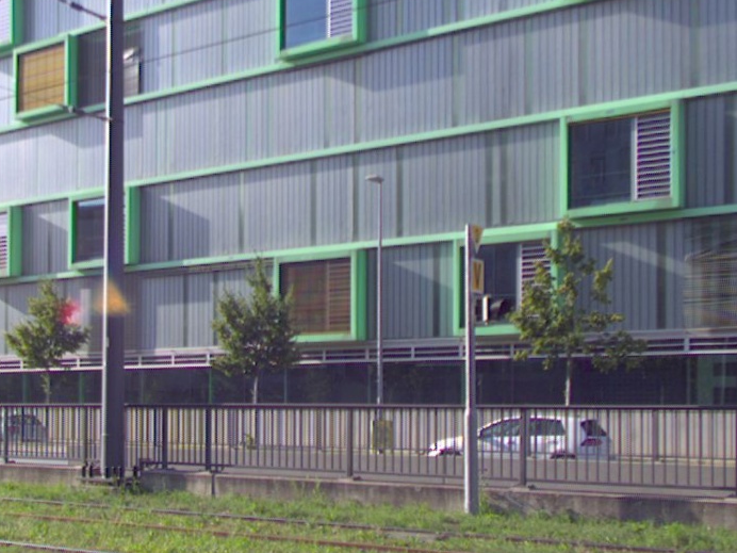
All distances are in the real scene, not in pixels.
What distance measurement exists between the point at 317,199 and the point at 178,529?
98.5ft

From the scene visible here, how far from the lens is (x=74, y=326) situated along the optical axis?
154 ft

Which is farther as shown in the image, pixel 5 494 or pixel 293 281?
pixel 293 281

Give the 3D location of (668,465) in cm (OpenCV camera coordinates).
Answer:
(543, 339, 2013)

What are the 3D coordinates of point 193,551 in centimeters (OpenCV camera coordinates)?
(-163, 248, 960)

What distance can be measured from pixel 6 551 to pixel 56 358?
32666 millimetres

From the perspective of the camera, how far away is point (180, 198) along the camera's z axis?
44.8 meters

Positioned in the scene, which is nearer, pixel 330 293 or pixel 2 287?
pixel 330 293

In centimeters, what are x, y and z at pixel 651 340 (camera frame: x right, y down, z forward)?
(873, 200, 3476)

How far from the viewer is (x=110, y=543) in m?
10.1

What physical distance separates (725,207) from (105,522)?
85.7 ft

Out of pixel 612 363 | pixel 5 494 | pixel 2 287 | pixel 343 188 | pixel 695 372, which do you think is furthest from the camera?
pixel 2 287

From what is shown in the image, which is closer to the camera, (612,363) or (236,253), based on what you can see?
(612,363)

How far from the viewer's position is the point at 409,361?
127 feet

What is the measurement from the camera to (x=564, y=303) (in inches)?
1259

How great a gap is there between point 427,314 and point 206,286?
33.2 feet

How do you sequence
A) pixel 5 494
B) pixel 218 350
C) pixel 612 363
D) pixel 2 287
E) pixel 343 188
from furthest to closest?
1. pixel 2 287
2. pixel 343 188
3. pixel 218 350
4. pixel 612 363
5. pixel 5 494

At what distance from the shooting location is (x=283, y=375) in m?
36.3

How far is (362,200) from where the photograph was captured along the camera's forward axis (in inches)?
1591

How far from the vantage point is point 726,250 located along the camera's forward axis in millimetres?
33955

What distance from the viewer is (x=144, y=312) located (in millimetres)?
45229

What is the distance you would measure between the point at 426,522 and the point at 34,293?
39880 mm

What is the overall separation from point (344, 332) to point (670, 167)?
12561 mm
